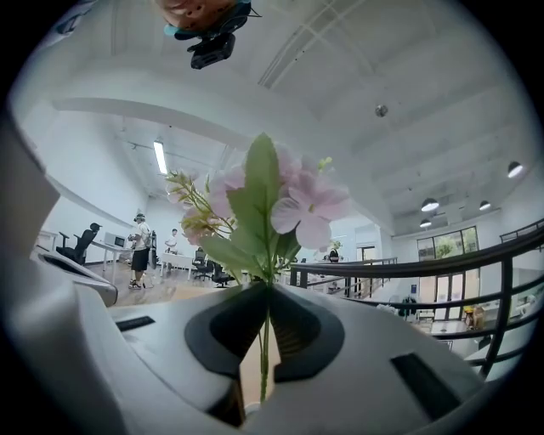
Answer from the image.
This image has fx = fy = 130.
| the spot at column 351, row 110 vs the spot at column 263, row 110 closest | The spot at column 263, row 110. |
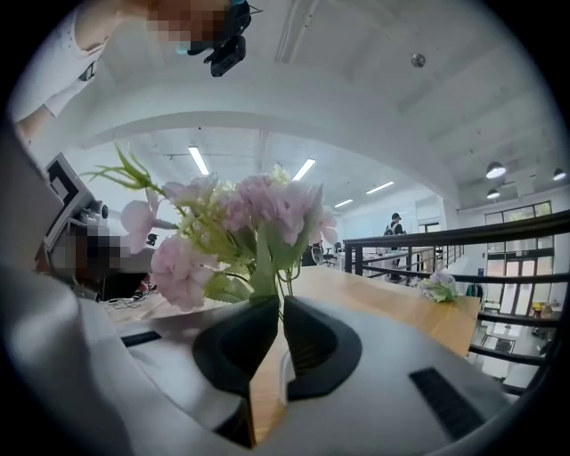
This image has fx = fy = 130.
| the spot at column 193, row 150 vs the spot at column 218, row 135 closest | The spot at column 193, row 150. |
